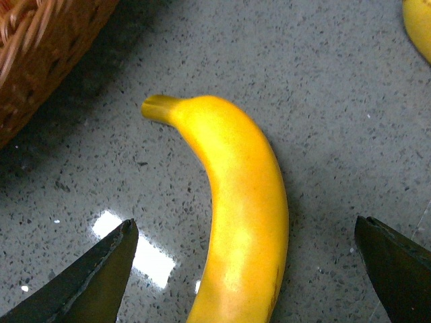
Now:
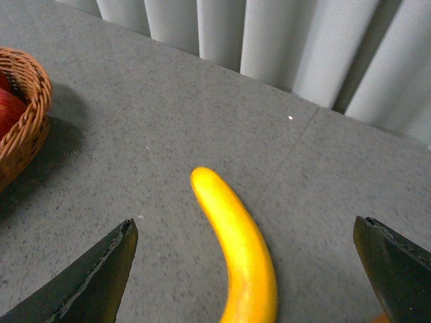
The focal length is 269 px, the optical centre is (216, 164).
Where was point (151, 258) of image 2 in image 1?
[360, 129]
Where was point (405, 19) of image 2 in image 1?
out of view
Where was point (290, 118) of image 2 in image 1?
out of view
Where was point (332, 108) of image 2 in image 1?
out of view
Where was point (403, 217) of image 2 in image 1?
out of view
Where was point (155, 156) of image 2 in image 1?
out of view
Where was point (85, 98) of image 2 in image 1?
out of view
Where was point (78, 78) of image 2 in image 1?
out of view
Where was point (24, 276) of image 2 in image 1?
[171, 159]
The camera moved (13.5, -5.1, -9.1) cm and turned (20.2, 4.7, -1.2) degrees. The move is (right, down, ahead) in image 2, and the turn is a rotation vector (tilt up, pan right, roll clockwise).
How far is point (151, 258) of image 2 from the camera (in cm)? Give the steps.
In image 1: (360, 129)
Lens distortion: small
Without the rotation = (360, 129) rotated by (-20.2, -4.7, 1.2) degrees = (335, 227)
Shift in x = 335 - 151 = 184 px
Pixels from centre = 335 - 216 = 119 px
Depth = (focal length · move right - pixels from centre · move ahead) / shift = (269 · 13.5 - 119 · (-9.1)) / 184 = (3631.5 - (-1082.9)) / 184 = 4714.4 / 184 = 25.6 cm
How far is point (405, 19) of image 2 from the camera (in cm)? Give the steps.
In image 1: out of view, so can't triangulate
Estimated depth ≈ 26.9 cm
